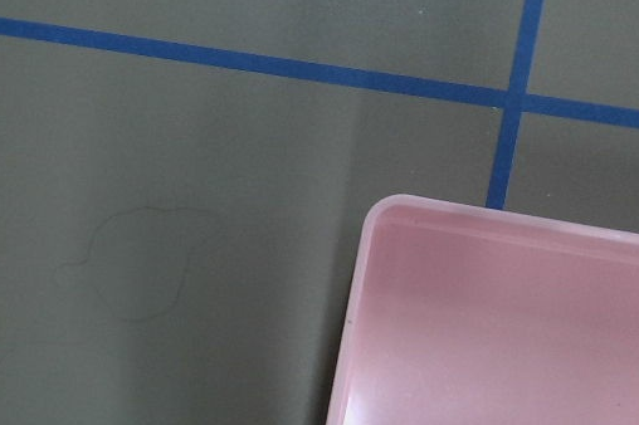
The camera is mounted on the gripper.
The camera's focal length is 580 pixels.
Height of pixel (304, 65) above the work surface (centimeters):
0.0
